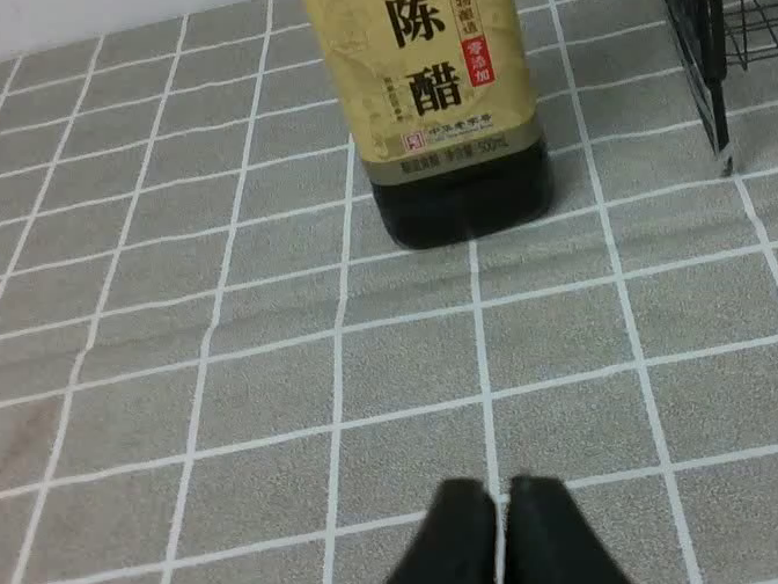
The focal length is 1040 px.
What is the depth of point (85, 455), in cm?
33.7
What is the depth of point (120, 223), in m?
0.432
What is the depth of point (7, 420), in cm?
35.7
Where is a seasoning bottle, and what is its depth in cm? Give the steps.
Location: (427, 61)
Edges: (325, 63), (514, 5)
Size in the image = sqrt((514 - 325)^2 + (63 - 5)^2) = 198 px
Actual size ≈ 6.4 cm
Distance from the camera = focal length * actual size / size in the image = 1040 * 6.4 / 198 = 33.6 cm
